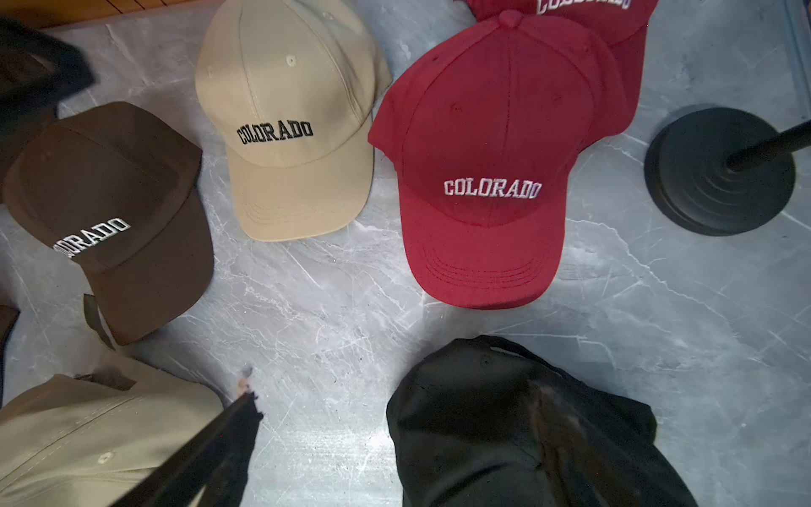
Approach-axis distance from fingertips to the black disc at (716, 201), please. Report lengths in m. about 0.19m
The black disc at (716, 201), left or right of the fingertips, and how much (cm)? right 29cm
